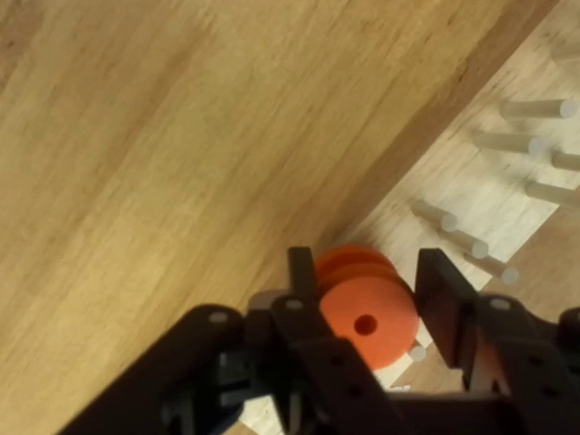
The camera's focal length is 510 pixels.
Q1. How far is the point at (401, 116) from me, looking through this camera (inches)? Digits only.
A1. 7.7

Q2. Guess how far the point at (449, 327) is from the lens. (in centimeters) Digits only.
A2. 14.0

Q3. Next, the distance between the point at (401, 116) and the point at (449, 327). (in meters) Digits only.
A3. 0.088

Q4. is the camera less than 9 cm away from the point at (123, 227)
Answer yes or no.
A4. no

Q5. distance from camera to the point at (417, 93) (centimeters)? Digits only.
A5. 19.4

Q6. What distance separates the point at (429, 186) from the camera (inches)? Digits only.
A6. 7.6

